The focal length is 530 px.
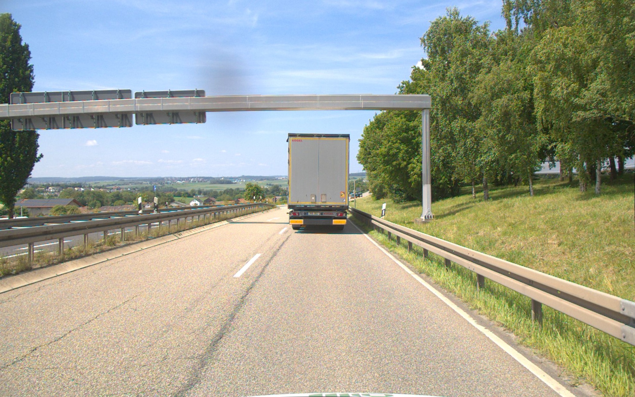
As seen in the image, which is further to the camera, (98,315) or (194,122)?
(194,122)

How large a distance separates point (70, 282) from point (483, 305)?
7196mm

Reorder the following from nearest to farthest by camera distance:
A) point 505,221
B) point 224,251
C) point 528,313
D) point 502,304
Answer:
point 528,313 < point 502,304 < point 224,251 < point 505,221

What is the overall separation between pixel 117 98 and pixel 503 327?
92.5 feet

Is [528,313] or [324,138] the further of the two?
[324,138]

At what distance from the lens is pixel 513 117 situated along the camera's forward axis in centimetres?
2602

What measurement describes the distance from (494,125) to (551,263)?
1517cm

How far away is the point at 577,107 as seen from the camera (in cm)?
1991

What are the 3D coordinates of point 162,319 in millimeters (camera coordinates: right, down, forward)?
(-2034, 1498, 6764)

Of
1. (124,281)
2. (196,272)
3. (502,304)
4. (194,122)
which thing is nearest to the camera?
(502,304)

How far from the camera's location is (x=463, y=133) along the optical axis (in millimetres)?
30616

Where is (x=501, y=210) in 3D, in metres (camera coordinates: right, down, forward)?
(7.85, 0.64, 23.50)

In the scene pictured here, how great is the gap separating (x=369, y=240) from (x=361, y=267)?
763 centimetres

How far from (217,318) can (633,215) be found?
500 inches

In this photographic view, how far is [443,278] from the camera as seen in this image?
9318mm

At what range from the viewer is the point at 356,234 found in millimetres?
22092

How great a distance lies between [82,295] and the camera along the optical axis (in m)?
8.32

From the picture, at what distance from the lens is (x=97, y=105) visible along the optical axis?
2885cm

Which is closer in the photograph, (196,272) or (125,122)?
(196,272)

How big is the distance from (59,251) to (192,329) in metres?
7.59

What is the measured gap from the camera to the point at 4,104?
33.3 meters

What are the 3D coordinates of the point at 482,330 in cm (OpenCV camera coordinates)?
(185, 150, 618)

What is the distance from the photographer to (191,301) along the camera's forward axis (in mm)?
7903
